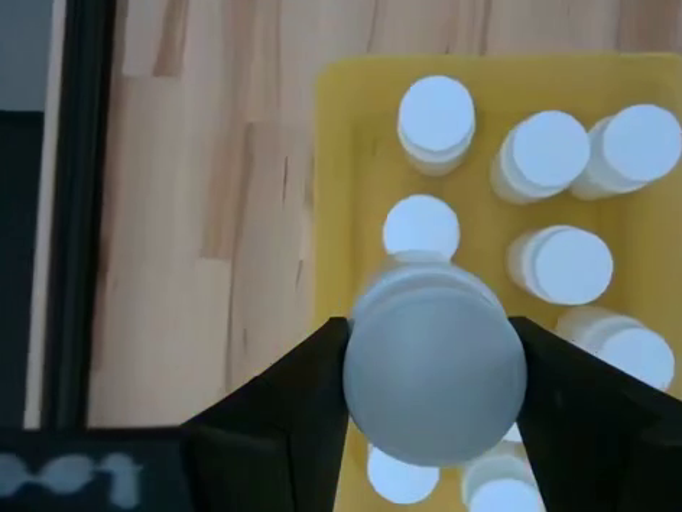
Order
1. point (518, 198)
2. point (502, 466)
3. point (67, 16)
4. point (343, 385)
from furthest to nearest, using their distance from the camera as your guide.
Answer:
point (67, 16)
point (518, 198)
point (502, 466)
point (343, 385)

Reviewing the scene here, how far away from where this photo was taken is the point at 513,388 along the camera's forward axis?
0.08m

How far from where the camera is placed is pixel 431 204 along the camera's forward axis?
21.8 centimetres

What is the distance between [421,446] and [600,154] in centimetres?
18.0

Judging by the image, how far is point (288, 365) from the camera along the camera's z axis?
0.08 meters

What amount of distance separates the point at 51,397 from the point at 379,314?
12.57 inches

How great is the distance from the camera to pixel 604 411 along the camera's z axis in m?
0.06

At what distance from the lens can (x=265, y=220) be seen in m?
0.31

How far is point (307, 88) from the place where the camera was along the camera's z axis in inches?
11.92

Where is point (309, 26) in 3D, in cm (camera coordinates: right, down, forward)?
(-1.9, -14.6, 30.2)

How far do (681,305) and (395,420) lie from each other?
193 mm

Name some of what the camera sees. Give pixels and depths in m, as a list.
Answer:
- white cylindrical bottle (434, 366): 0.084 m

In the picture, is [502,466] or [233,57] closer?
[502,466]

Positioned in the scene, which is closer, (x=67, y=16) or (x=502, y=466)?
(x=502, y=466)

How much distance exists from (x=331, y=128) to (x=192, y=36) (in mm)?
111

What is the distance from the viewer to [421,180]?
0.29 m

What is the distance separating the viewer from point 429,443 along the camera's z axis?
85 millimetres

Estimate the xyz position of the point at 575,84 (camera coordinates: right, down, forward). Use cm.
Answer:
(12.1, -8.9, 23.0)
